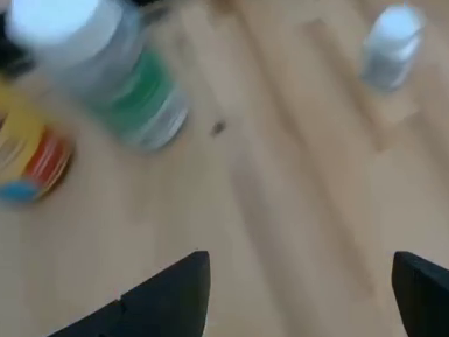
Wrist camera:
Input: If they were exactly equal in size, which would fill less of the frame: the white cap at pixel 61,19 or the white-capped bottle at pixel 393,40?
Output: The white-capped bottle.
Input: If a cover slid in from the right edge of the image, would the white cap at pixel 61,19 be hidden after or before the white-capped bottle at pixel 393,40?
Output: After.
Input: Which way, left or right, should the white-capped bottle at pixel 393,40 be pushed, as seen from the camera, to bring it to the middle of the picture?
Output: Left.
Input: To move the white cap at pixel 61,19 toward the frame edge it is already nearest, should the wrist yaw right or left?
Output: Right.
